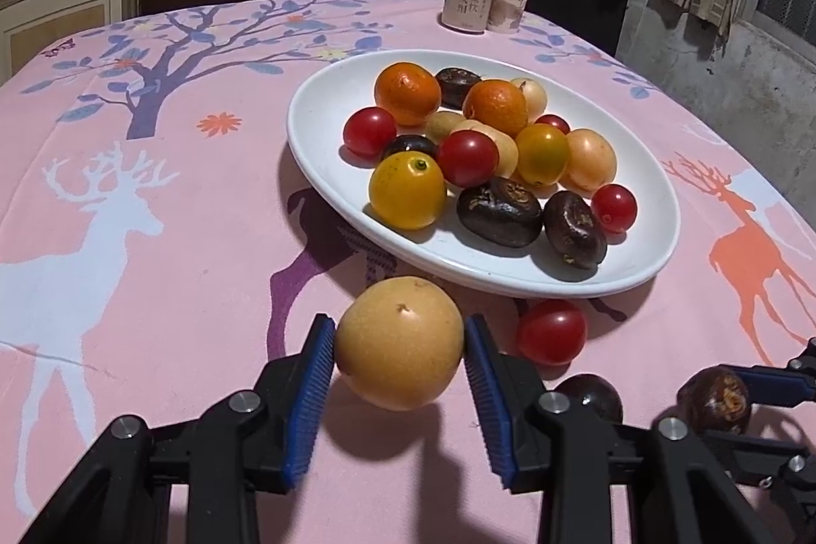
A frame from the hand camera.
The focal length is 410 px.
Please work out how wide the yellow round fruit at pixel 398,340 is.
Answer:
3.9 centimetres
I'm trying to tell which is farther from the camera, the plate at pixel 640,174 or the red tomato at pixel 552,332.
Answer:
the plate
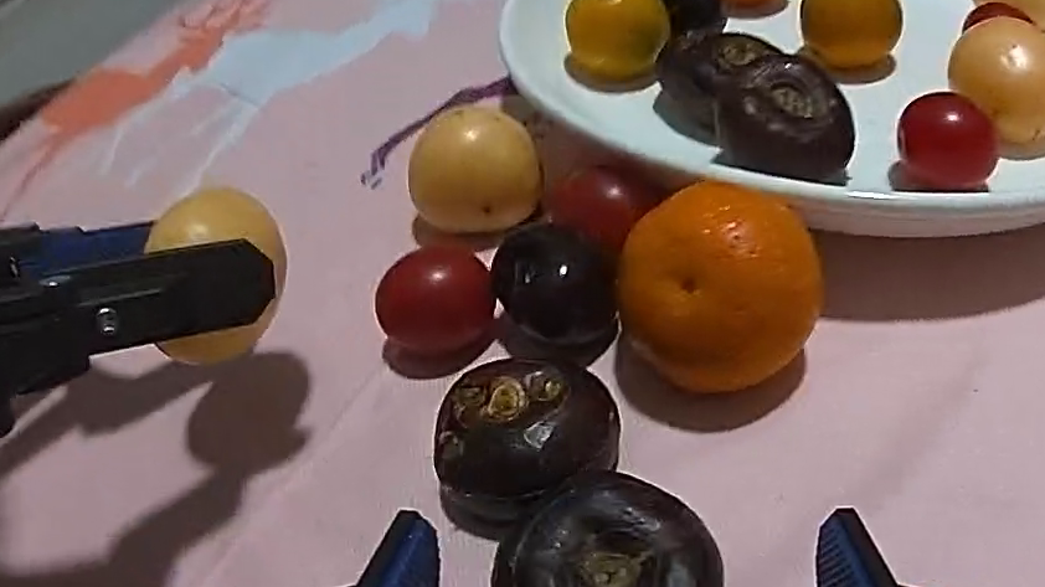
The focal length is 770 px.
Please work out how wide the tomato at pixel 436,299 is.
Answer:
3.1 centimetres
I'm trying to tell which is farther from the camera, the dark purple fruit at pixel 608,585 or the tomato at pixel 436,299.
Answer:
the tomato
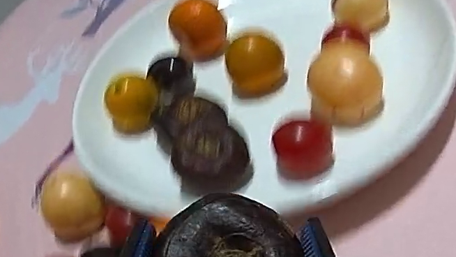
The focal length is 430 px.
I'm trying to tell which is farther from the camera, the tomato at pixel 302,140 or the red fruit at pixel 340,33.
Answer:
the red fruit
